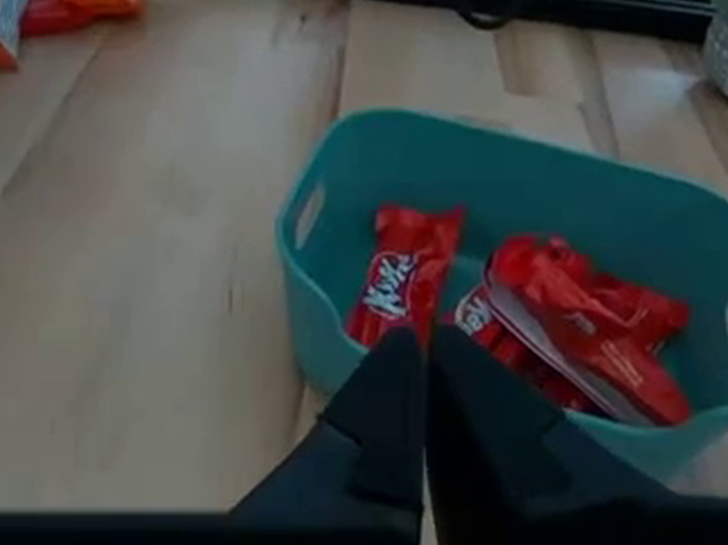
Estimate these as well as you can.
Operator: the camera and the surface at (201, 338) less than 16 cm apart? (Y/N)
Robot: N.
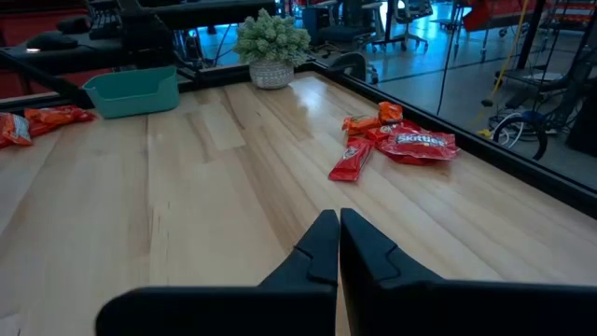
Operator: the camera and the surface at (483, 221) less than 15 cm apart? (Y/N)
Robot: N.
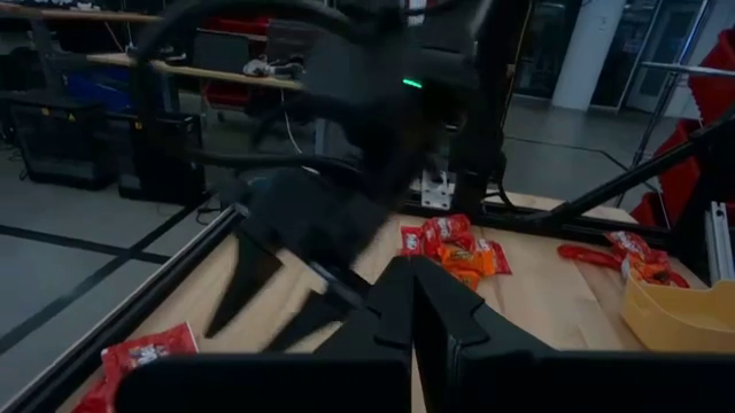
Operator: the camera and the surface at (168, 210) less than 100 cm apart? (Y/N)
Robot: N.
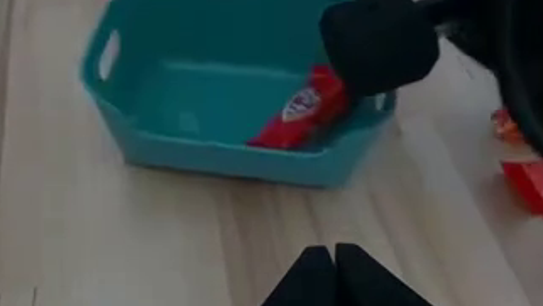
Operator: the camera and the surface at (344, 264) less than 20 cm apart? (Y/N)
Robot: Y.
